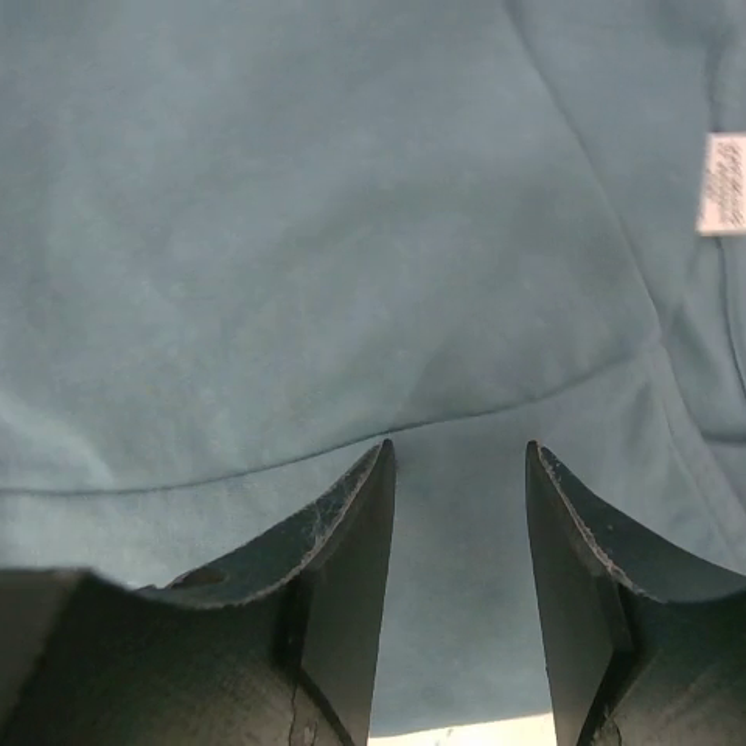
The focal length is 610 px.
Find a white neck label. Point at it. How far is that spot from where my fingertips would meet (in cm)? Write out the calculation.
Where the fingertips would meet: pixel (458, 459), depth ≈ 14.9 cm
White neck label: pixel (729, 213), depth ≈ 16.7 cm
Forward = object depth − fingertip depth = 16.7 − 14.9 = 1.8 cm
Right of the fingertips ≈ 7.5 cm
Down from the fingertips ≈ -6.5 cm
Straight-line distance = √(forward² + right² + down²) = √(1.8² + 7.5² + (-6.5)²) = 10.1 cm
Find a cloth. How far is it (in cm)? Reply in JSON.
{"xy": [285, 233], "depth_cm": 14.5}
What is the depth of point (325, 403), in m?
0.154
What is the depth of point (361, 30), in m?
0.140
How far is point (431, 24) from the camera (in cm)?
14.3
